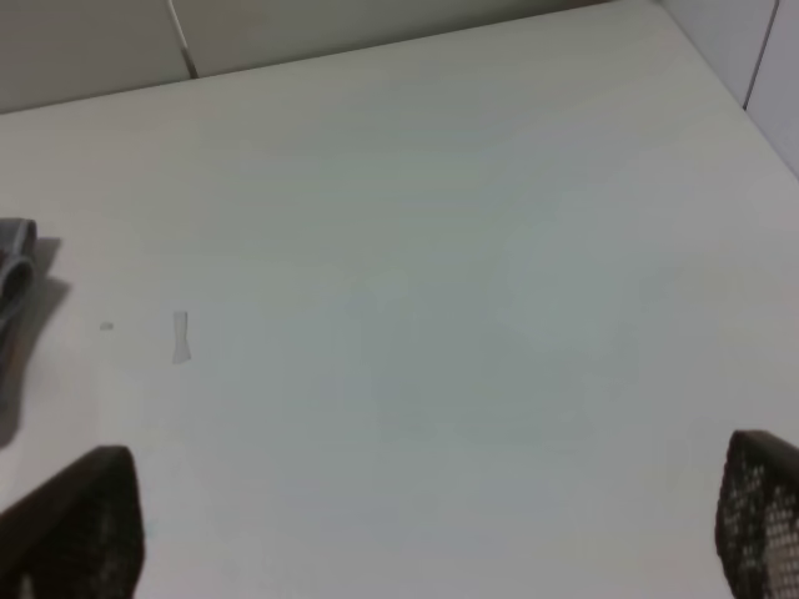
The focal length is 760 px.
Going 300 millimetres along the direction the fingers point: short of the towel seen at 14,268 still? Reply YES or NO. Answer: YES
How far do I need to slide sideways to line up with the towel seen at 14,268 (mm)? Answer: 239 left
